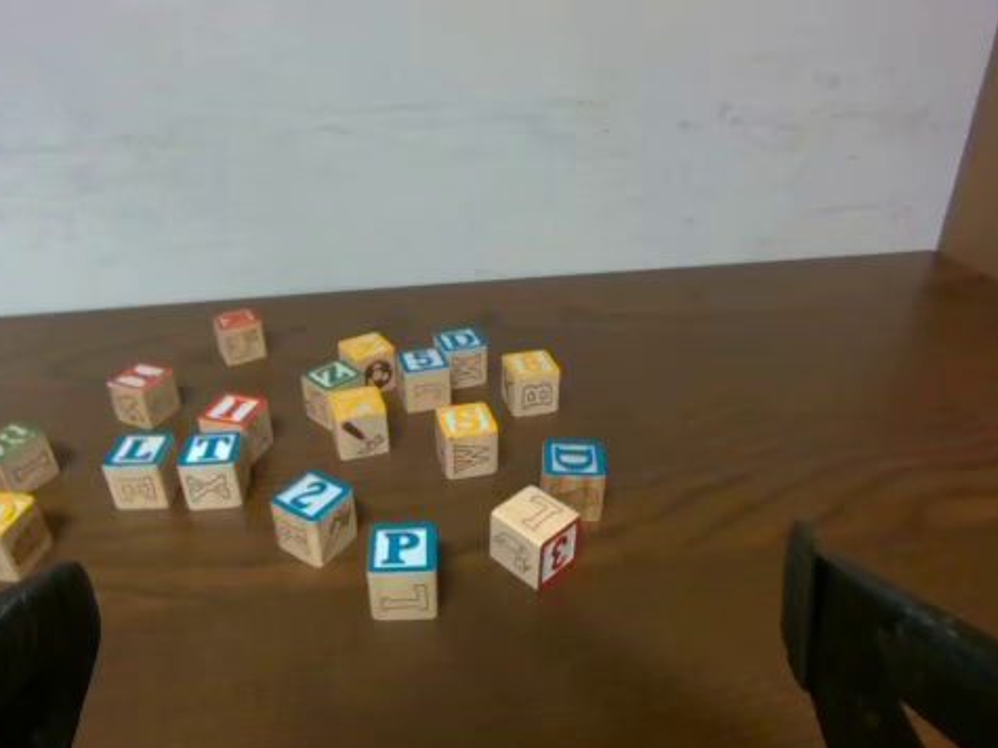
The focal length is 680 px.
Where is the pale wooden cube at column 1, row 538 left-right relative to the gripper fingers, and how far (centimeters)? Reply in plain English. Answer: The horizontal offset in the image from the tool tip to the pale wooden cube at column 1, row 538 is 20.2 cm to the left.
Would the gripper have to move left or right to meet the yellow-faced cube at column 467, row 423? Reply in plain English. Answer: The side of the gripper that the yellow-faced cube at column 467, row 423 is on is the right.
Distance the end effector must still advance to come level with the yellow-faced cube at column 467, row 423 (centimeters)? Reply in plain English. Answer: In the pointing direction, the distance still to close between the jaws and the yellow-faced cube at column 467, row 423 is 26.4 cm.
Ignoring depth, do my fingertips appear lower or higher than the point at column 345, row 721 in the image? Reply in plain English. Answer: In the image, the fingertips appear higher than the point at column 345, row 721.
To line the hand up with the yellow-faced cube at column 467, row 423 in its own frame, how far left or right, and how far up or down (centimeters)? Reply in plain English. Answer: The alignment correction needed for the yellow-faced cube at column 467, row 423 in the gripper's own frame is 1.6 cm to the right and 11.1 cm down.
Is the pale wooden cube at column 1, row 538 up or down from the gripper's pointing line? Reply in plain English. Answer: In the gripper's own frame, the vertical direction toward the pale wooden cube at column 1, row 538 is down.
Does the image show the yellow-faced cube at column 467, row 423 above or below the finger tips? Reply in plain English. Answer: The yellow-faced cube at column 467, row 423 appears above the finger tips in the image.
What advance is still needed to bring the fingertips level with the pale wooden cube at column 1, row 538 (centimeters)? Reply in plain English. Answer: For the fingertips to be even with the pale wooden cube at column 1, row 538, the arm must advance 18.0 cm.
